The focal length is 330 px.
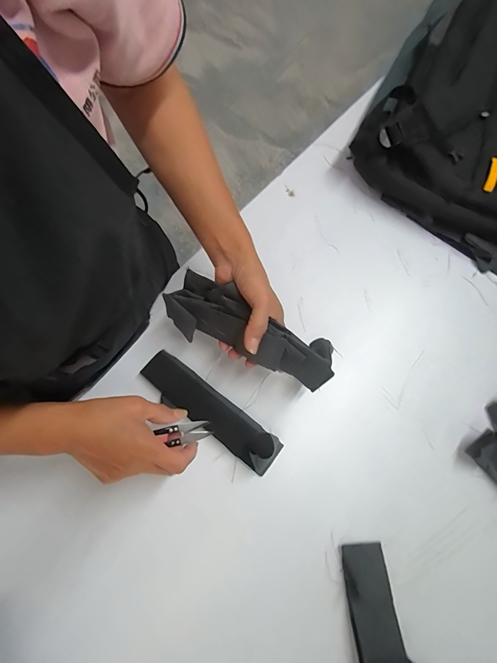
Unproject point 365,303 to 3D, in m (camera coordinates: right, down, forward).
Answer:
(0.169, -0.040, 0.483)

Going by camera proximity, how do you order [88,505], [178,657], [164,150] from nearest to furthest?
[164,150] → [178,657] → [88,505]

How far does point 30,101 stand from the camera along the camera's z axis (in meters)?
0.14

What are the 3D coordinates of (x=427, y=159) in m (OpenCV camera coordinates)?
(0.262, -0.251, 0.488)

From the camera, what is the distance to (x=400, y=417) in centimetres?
43.1

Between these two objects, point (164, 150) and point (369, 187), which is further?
point (369, 187)

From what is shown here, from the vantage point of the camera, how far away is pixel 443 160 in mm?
484

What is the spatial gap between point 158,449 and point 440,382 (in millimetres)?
369

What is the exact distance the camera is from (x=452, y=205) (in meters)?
0.48

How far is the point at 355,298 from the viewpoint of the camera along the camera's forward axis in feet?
1.60

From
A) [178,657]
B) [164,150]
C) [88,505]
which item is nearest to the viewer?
[164,150]

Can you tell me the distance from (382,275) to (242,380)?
26.2 cm

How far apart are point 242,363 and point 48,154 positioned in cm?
32.8

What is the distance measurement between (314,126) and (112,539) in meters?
2.09

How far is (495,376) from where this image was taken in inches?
17.69

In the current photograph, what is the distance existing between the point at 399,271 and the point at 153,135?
1.250 feet

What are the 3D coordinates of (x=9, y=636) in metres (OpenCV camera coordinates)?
(-0.265, 0.338, 0.370)

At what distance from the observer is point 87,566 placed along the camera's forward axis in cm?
43.3

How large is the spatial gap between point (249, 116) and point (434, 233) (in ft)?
6.14

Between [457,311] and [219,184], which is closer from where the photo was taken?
[219,184]

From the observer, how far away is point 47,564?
421 millimetres

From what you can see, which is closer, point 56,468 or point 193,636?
point 193,636

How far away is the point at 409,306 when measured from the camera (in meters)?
0.48
